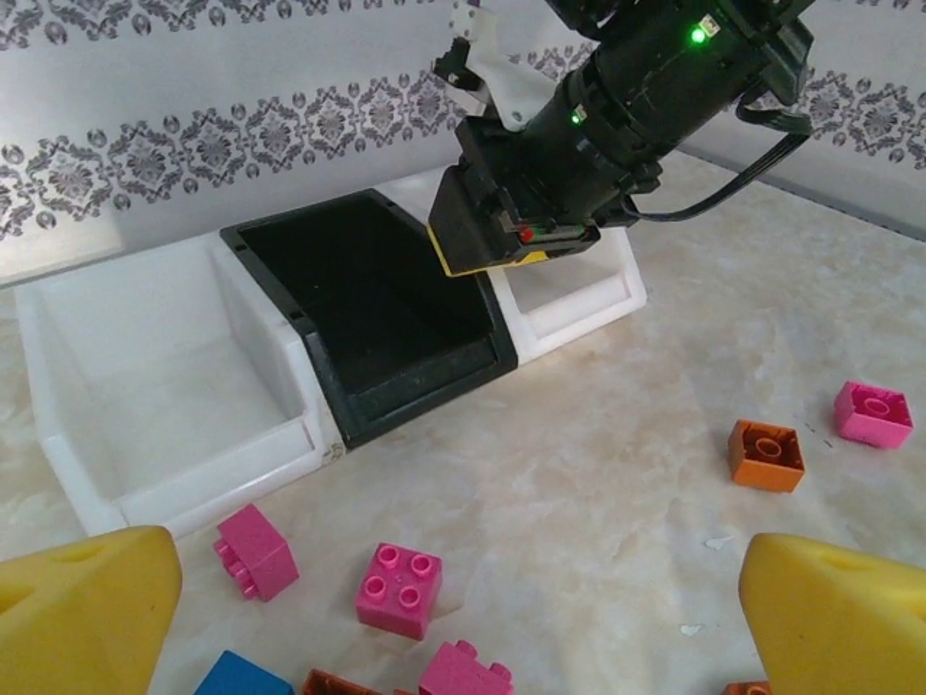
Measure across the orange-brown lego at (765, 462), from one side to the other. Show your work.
Real span ≈ 3.6 cm
Opposite edges: (761, 487), (772, 426)
Apparent span = √((772 - 761)² + (487 - 426)²) = 62 px
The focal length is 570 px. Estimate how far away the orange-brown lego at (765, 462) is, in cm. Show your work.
Depth = focal length · real span / apparent span = 570 · 3.6 / 62 = 33.1 cm
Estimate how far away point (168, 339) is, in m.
0.397
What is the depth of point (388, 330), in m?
0.423
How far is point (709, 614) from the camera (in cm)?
26.4
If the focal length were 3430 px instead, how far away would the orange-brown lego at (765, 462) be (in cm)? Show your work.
Depth = focal length · real span / apparent span = 3430 · 3.6 / 62 = 199.2 cm
